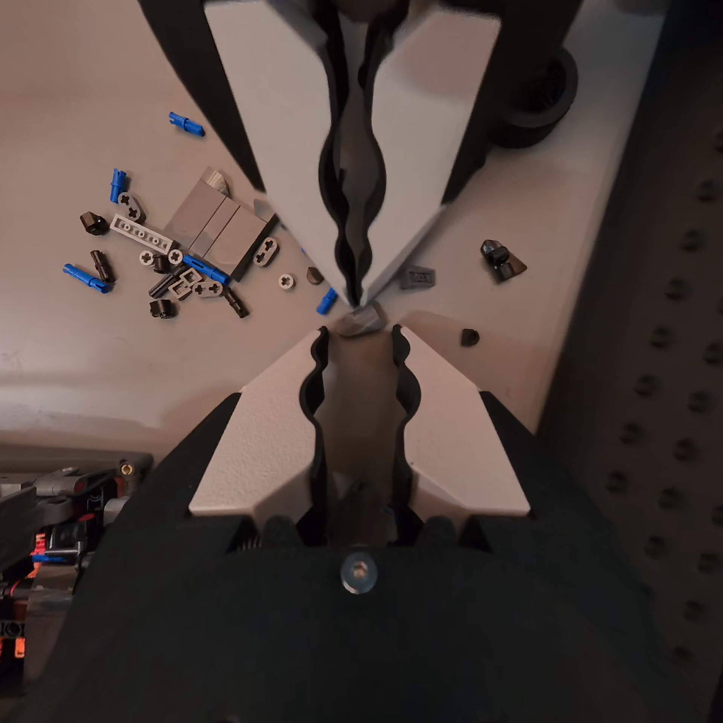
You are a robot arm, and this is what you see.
Prompt: Judging by depth only, is pixel (24, 354) nearer to the viewer than the dark perforated board at (665, 352)?
Response: no

Prompt: I want to know how far pixel (616, 292) is from the camera.
Response: about 13.7 cm

Prompt: How far back from the lens is pixel (291, 335)?
Response: about 15.6 cm

Prompt: What's the distance from my viewpoint to the black tyre at (543, 101)?
Response: about 14.0 cm

